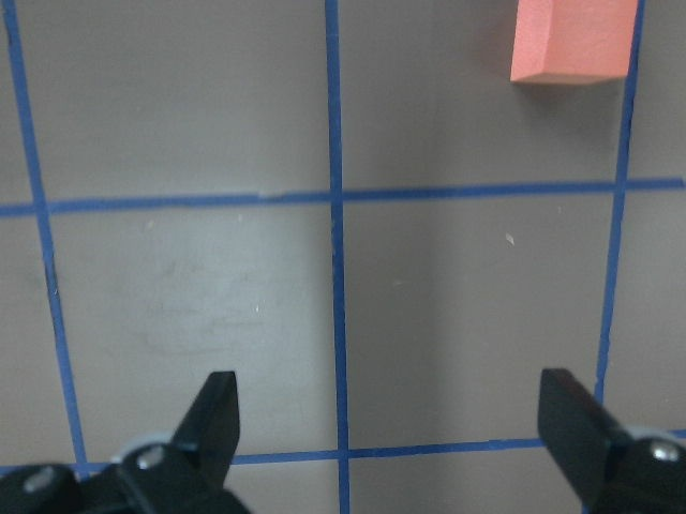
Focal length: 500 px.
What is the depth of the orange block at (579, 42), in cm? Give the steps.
Actual size ≈ 7.6 cm
Endpoints: (515, 42), (630, 42)
Size in the image = 630 - 515 = 115 px
Depth = focal length · actual size / size in the image = 500 · 7.6 / 115 = 33.0 cm
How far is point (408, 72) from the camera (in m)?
0.374
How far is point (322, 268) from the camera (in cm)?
40.8
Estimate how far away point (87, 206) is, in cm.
38.7
